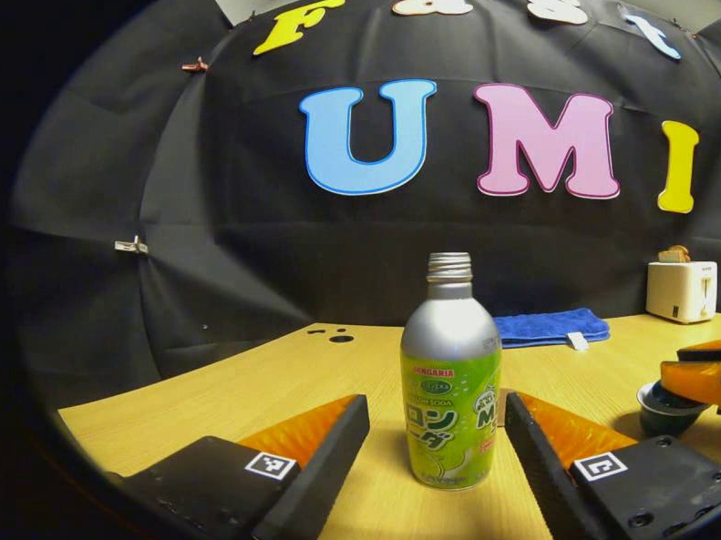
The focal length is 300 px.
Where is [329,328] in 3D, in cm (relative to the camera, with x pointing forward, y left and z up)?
(65.6, 7.5, -15.0)

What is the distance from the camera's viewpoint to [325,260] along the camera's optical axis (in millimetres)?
620

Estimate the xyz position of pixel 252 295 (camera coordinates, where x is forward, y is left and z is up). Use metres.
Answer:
(0.663, 0.261, -0.068)

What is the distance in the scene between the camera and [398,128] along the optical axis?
0.51 m

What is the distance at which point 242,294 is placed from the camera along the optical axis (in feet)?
2.15

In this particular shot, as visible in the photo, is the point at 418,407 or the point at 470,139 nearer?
the point at 418,407

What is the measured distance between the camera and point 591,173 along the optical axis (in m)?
0.42

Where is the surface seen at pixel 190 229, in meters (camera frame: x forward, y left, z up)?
(0.614, 0.422, 0.104)

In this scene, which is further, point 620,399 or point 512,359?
point 512,359

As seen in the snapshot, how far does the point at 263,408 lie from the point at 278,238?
429 millimetres

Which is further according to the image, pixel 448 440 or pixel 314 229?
pixel 314 229

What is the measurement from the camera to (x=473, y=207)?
0.51 m

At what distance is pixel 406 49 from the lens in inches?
18.29

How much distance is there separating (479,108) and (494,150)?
0.361 feet

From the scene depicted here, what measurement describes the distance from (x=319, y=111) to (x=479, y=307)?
59.3 centimetres

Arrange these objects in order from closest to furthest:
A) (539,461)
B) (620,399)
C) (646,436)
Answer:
(539,461)
(646,436)
(620,399)

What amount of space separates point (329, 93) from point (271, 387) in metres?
0.63

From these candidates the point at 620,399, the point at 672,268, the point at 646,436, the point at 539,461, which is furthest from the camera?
the point at 672,268

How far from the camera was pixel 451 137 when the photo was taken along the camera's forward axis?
487 mm

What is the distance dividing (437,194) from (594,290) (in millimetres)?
439

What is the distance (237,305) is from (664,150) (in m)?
1.14

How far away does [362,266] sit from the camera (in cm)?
60.5

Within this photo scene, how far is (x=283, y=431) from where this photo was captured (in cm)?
10.9
